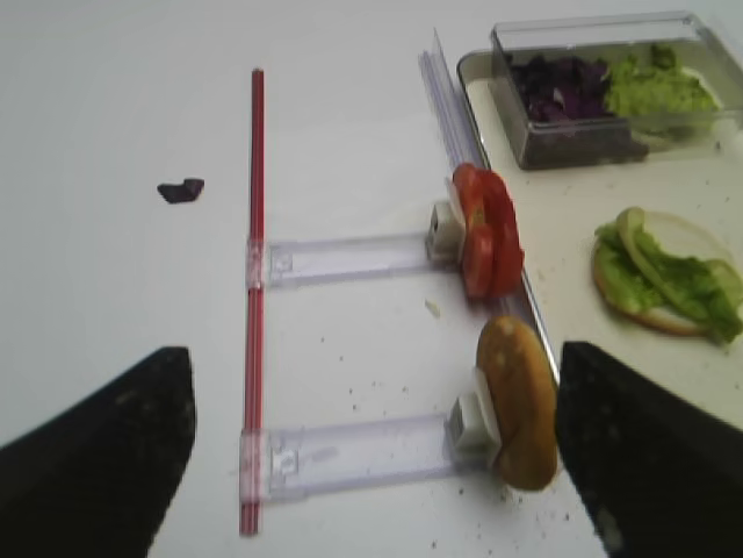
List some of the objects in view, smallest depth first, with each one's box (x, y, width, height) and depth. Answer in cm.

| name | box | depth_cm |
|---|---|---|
| brown burger bun | [476, 316, 81, 175] | 28.2 |
| clear plastic strip | [240, 414, 246, 89] | 33.0 |
| red rod | [240, 69, 25, 467] | 34.7 |
| red tomato slice | [462, 224, 34, 74] | 35.9 |
| brown burger bun | [592, 241, 114, 95] | 37.2 |
| green lettuce | [594, 208, 149, 135] | 38.0 |
| white plastic block | [426, 200, 38, 62] | 39.4 |
| clear plastic strip | [262, 234, 194, 53] | 41.5 |
| white tray | [457, 51, 286, 377] | 44.4 |
| clear plastic strip | [419, 30, 64, 139] | 48.9 |
| green lettuce | [605, 44, 114, 102] | 50.1 |
| purple cabbage | [508, 56, 105, 66] | 50.4 |
| clear plastic container | [491, 12, 252, 158] | 52.0 |

